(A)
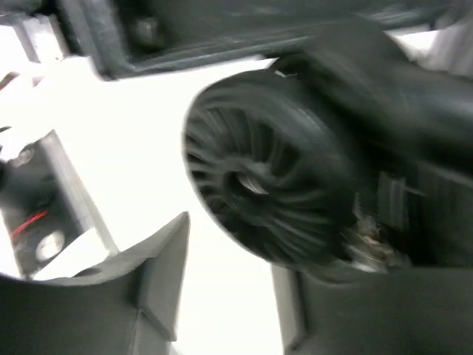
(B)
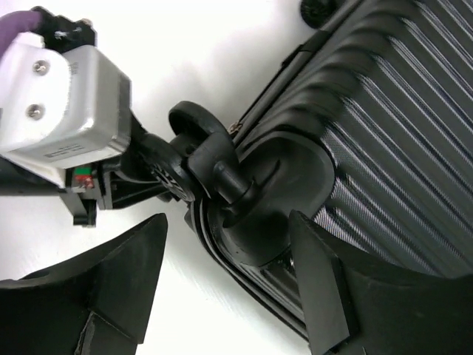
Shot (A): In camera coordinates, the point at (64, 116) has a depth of 17 inches.
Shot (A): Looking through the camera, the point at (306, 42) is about 3 inches away.
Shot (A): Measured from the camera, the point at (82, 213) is 14 inches away.
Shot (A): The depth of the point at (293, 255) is 3 inches.
